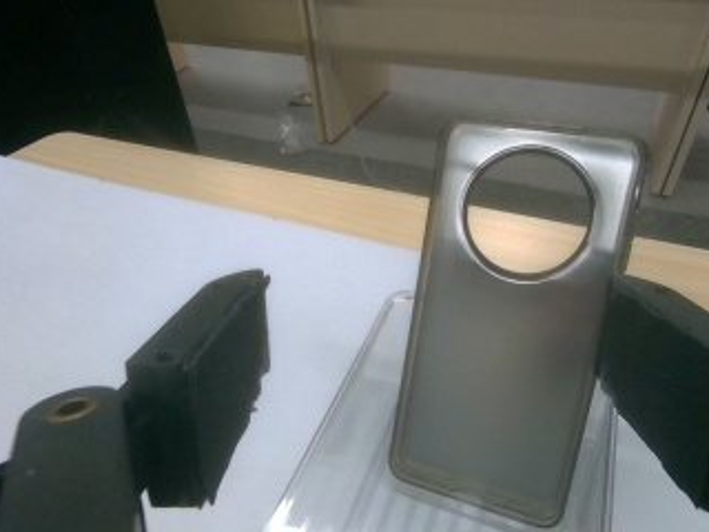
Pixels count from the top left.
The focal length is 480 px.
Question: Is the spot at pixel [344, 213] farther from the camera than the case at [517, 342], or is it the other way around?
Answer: the spot at pixel [344, 213]

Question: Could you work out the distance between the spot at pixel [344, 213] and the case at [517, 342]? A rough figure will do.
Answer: 0.26 metres

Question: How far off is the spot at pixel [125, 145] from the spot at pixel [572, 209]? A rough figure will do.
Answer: 1.32 metres

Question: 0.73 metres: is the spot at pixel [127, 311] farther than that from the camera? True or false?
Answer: false

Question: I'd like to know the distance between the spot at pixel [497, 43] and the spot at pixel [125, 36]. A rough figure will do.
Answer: 1.04 metres

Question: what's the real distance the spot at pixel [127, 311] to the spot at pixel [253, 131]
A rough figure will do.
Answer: 1.80 metres

